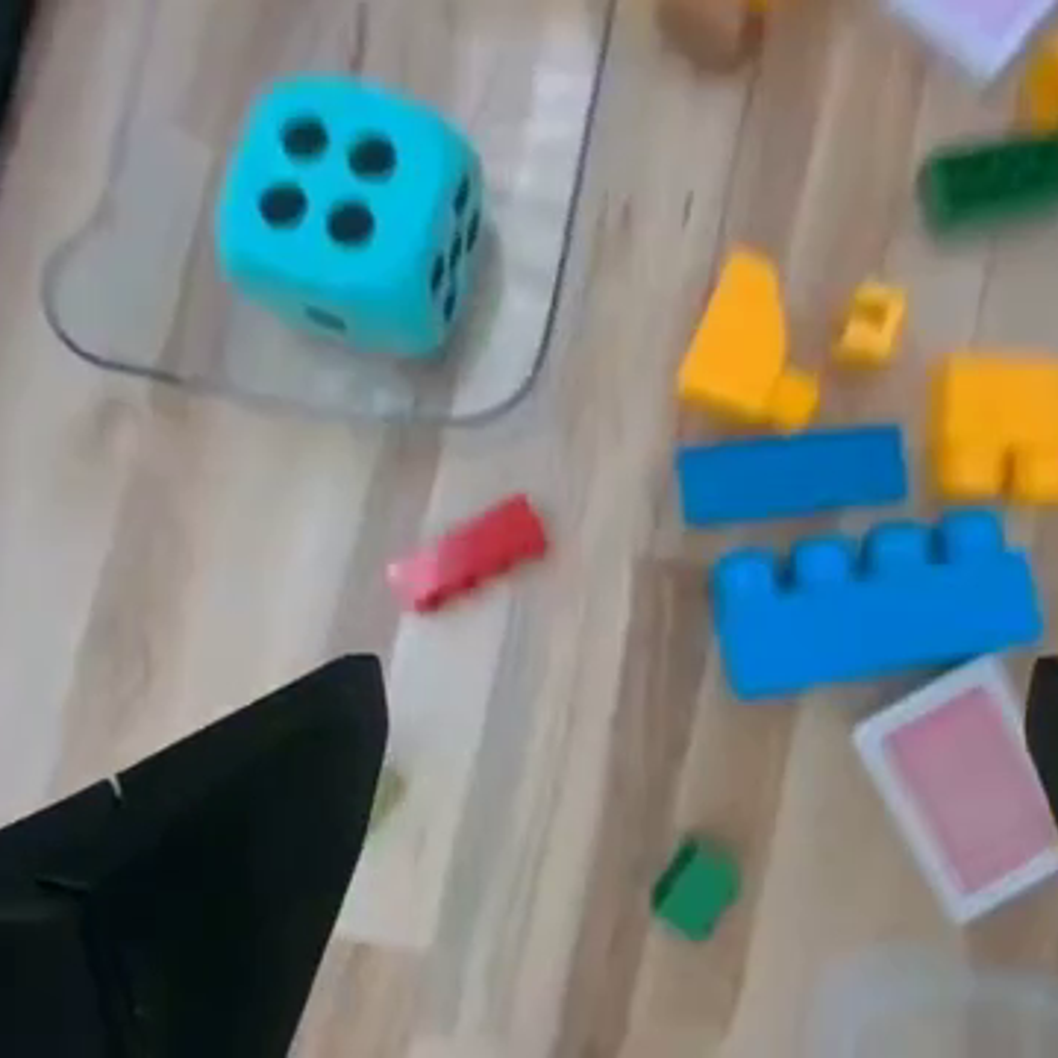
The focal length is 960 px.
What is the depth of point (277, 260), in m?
0.335
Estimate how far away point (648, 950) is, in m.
0.401
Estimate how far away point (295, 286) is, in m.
0.342
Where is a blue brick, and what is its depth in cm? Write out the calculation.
Pixel: (915, 601)
Edge pixels: (717, 630), (1029, 573)
Span in the image = sqrt((1029 - 717)^2 + (630 - 573)^2) = 317 px
Physical span ≈ 13.2 cm
Depth = focal length * physical span / span in the image = 960 * 13.2 / 317 = 40.0 cm
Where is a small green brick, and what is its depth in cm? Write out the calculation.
Pixel: (695, 891)
Edge pixels: (671, 928), (723, 849)
Span in the image = sqrt((723 - 671)^2 + (928 - 849)^2) = 95 px
Physical span ≈ 3.6 cm
Depth = focal length * physical span / span in the image = 960 * 3.6 / 95 = 36.4 cm
